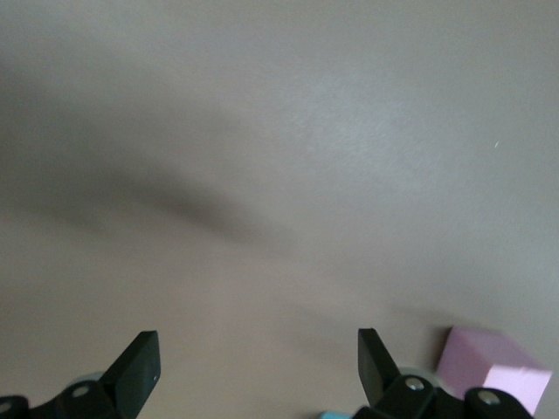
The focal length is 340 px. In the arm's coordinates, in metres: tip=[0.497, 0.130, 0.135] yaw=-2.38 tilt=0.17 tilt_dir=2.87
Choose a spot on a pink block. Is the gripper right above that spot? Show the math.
Pink block: at (480, 358)
Going straight down, the gripper lands at: (253, 238)
Offset right in the image ≈ 0.198 m
Offset up in the image ≈ -0.108 m
Image right, in the arm's axes = (cos(yaw), sin(yaw)) = (cos(-2.38), sin(-2.38)) = (-0.724, -0.690)
Image up, in the arm's axes = (-sin(yaw), cos(yaw)) = (0.690, -0.724)
Move = offset right × image right + offset up × image up = 0.198 × (-0.724, -0.690) + (-0.108) × (0.690, -0.724) = (-0.218, -0.058) m
New position = tip + move = (0.497, 0.130) + (-0.218, -0.058) = (0.279, 0.072) m
Length of the move = √((-0.218)² + (-0.058)²) = 0.226 m
Lined up (within 0.02 m)? 0.226 ≥ 0.02, so no
